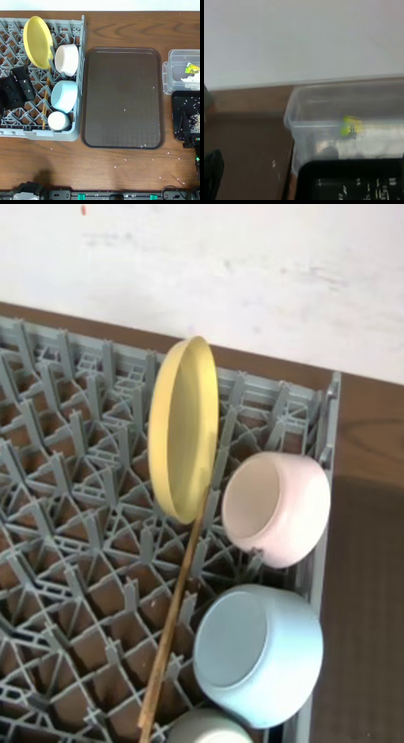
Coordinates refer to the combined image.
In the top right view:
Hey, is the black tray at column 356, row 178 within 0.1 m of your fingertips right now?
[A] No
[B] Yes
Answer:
[A] No
